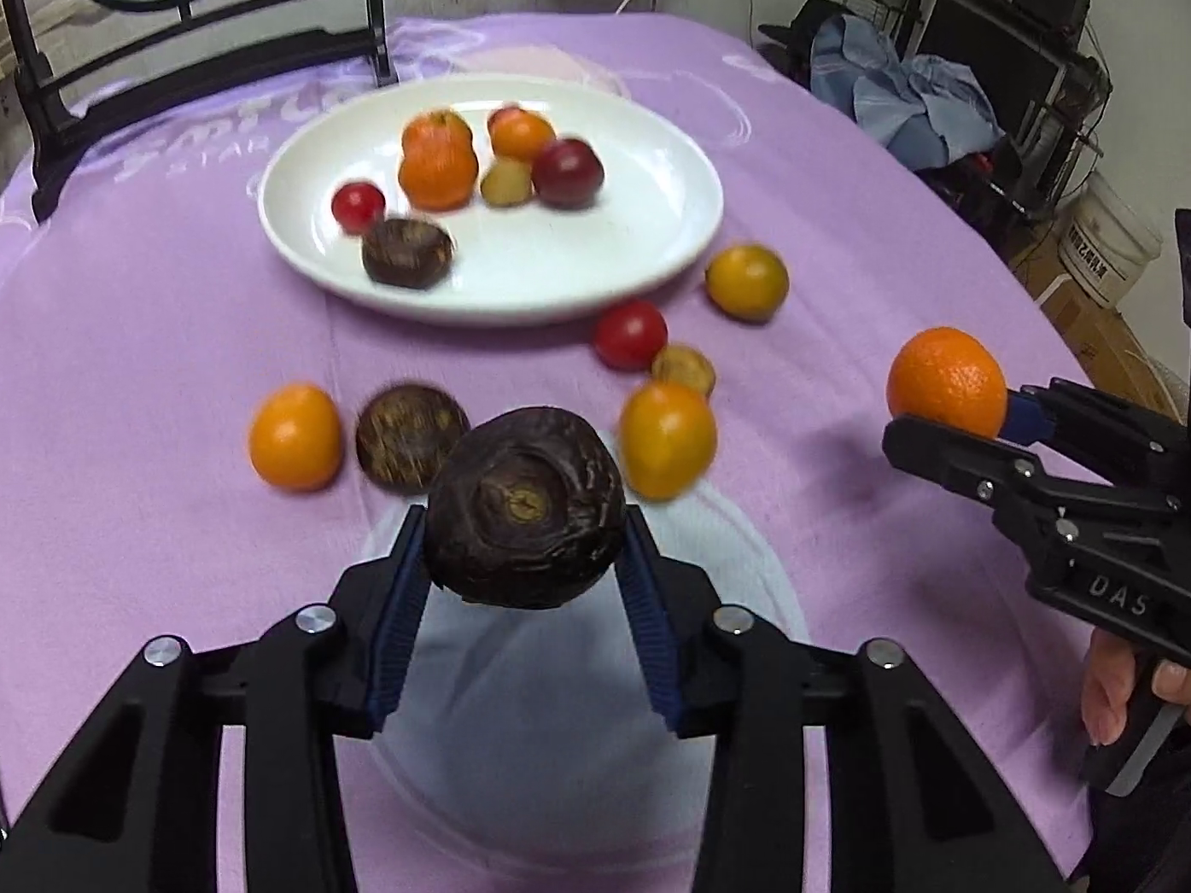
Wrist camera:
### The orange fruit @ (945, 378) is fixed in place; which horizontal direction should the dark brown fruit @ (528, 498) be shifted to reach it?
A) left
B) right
B

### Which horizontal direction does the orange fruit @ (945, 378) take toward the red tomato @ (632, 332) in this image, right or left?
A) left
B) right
A

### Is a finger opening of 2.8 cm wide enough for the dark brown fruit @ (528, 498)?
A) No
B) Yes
A

